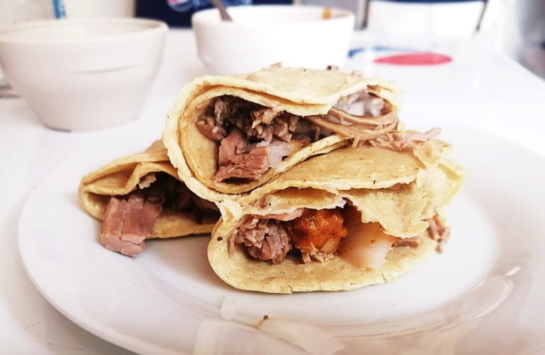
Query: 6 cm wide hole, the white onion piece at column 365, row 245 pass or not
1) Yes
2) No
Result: 1
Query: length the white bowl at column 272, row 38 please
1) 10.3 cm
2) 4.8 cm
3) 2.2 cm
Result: 1
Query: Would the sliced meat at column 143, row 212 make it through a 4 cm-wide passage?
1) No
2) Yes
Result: 2
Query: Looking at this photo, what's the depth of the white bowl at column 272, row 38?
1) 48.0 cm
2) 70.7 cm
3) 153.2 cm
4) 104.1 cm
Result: 1
